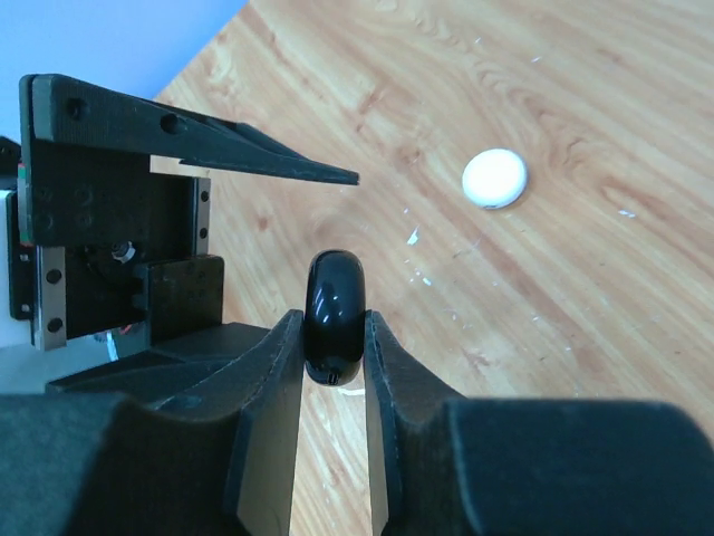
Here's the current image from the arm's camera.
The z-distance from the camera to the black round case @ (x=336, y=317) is 137 mm.
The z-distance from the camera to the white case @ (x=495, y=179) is 339 mm.
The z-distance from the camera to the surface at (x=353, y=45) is 493 mm.
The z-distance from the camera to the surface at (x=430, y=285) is 356 mm.
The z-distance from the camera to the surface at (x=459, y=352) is 328 mm.
